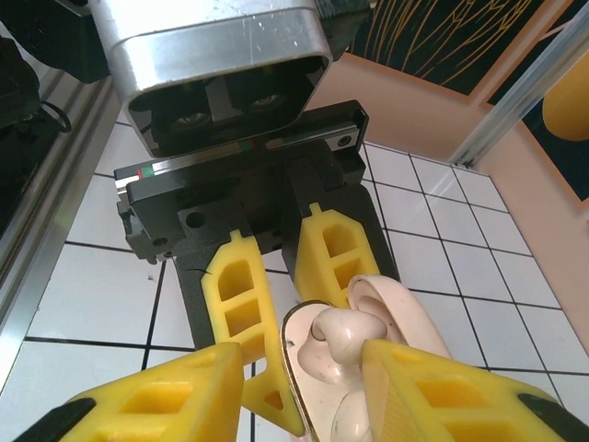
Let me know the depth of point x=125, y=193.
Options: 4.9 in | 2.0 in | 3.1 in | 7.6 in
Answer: 4.9 in
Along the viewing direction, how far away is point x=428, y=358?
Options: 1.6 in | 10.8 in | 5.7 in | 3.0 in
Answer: 3.0 in
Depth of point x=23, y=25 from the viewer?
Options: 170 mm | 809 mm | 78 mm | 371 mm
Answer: 170 mm
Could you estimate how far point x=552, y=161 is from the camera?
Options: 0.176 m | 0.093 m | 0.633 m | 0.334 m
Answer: 0.633 m
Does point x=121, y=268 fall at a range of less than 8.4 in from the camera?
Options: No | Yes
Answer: No
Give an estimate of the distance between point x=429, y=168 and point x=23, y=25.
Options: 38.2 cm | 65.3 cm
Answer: 65.3 cm
